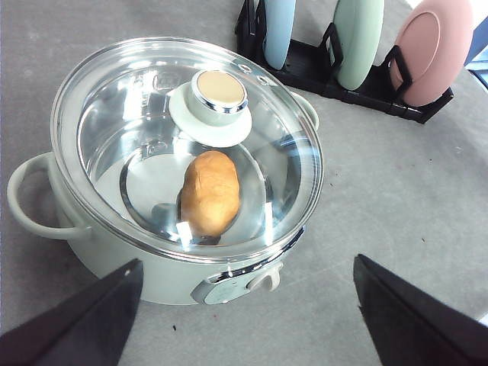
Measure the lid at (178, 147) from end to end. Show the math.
True size ~ 24.0 cm
Edges: (51, 120), (322, 178)
Size in the image = sqrt((322 - 51)**2 + (178 - 120)**2) = 277 px
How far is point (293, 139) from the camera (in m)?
0.378
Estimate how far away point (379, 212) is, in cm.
54.2
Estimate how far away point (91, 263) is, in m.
0.311
